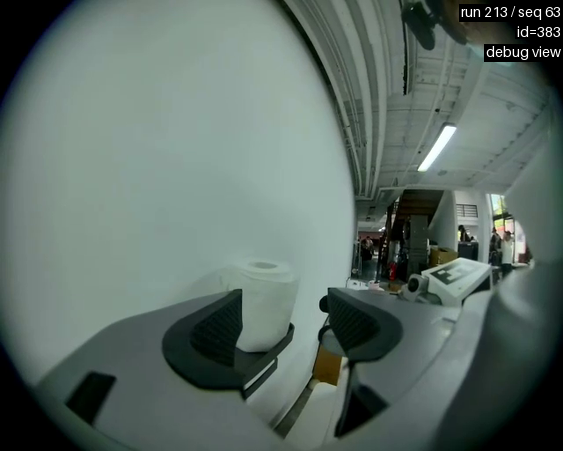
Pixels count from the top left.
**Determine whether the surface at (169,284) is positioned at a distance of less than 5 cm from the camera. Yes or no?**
No.

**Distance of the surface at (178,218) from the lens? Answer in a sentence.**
The range from the camera to the surface at (178,218) is 13.9 cm.

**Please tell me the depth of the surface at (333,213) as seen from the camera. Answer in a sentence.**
The estimated depth of the surface at (333,213) from the camera is 94.9 cm.

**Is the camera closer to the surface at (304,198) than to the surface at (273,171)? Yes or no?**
No.

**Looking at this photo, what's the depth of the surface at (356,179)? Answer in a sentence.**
The depth at the surface at (356,179) is 256.1 cm.

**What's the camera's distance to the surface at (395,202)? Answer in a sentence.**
The z-distance from the camera to the surface at (395,202) is 343.8 cm.

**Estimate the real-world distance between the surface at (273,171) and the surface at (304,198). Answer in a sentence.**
The 3D distance between the surface at (273,171) and the surface at (304,198) comes to 20.3 cm.

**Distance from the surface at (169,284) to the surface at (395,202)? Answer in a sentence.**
In the real scene, the surface at (395,202) and the surface at (169,284) are separated by 504.0 cm, point to point.

